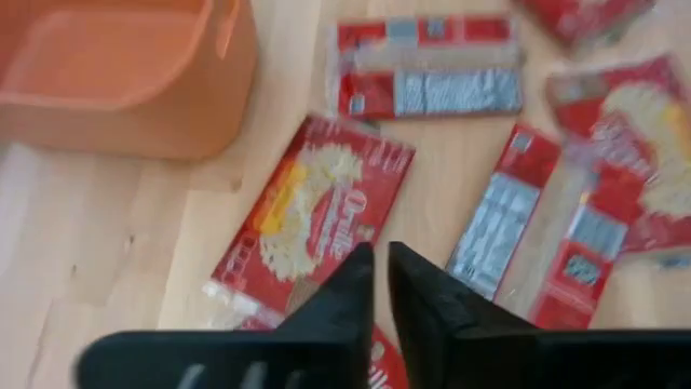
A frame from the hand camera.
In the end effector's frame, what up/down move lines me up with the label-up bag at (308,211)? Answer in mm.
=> Down by 47 mm.
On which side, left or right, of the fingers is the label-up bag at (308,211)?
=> Left.
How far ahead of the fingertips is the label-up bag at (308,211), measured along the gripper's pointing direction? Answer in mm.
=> Around 154 mm.
